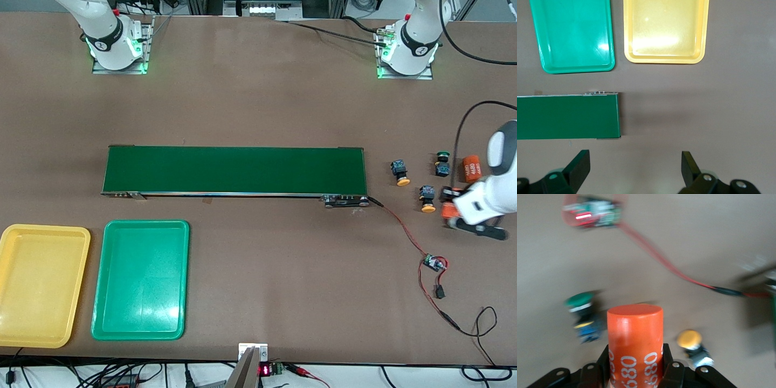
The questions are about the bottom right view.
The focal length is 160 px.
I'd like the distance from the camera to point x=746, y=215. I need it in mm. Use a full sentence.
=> Point x=746, y=215 sits 238 mm from the camera.
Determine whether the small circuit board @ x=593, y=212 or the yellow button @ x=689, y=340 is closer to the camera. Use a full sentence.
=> Measured from the camera, the closer of the small circuit board @ x=593, y=212 and the yellow button @ x=689, y=340 is the small circuit board.
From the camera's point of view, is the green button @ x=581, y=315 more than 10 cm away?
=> Yes.
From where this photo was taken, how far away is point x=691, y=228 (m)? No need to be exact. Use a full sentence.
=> In camera coordinates, point x=691, y=228 has a depth of 0.24 m.
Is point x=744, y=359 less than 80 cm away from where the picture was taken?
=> Yes.
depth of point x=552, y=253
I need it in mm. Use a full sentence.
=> The camera is separated from point x=552, y=253 by 242 mm.
